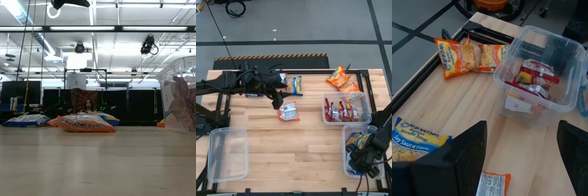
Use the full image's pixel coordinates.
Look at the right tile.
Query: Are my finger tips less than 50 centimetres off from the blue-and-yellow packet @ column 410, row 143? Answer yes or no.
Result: Yes
